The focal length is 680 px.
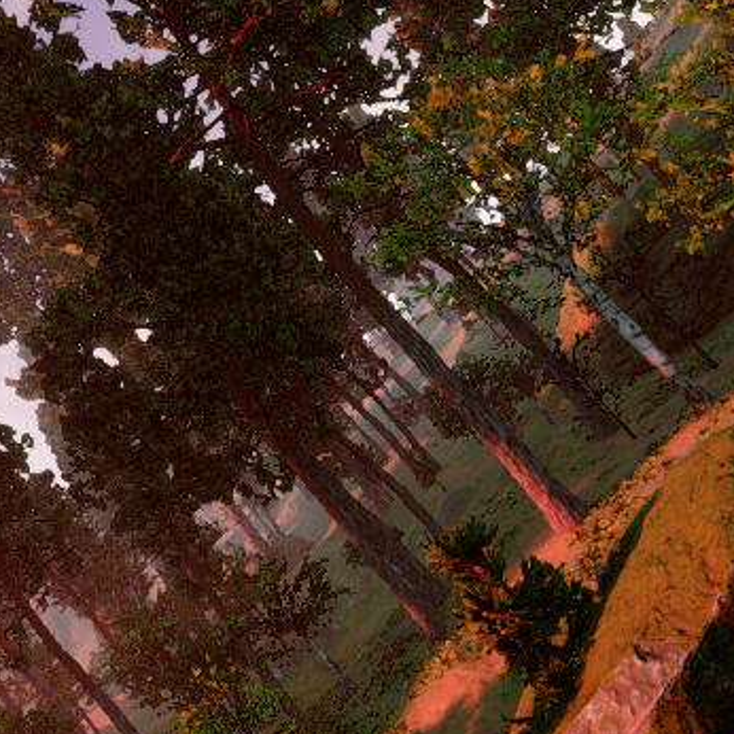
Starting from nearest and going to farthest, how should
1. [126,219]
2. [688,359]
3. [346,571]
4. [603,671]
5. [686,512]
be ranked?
1. [603,671]
2. [686,512]
3. [126,219]
4. [688,359]
5. [346,571]

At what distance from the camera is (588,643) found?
1269 centimetres

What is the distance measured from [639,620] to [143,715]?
58951 mm

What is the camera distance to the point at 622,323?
92.3 feet

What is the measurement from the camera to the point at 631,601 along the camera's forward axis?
38.5 ft

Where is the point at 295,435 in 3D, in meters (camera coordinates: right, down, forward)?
(-3.70, 3.51, 33.35)

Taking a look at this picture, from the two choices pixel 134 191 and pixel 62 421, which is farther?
pixel 62 421

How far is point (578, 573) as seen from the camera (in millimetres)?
22928

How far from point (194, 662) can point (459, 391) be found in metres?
20.0

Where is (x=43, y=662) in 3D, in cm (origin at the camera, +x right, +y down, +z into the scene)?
(-3025, 2771, 5745)

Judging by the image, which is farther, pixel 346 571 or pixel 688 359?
pixel 346 571

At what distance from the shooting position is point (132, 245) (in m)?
26.9

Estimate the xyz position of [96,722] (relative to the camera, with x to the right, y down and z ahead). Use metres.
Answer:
(-29.61, 38.98, 67.62)

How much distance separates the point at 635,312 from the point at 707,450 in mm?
29259

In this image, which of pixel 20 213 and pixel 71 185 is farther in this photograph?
pixel 20 213

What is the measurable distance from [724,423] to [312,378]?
14.2 metres

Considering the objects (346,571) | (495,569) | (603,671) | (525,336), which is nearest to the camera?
(603,671)

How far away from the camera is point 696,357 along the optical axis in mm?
37538

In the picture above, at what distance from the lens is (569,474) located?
107 feet

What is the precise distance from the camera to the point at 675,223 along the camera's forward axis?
39507mm

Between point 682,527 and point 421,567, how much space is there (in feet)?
64.5

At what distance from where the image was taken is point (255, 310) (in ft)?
102

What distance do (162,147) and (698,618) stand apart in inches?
1117
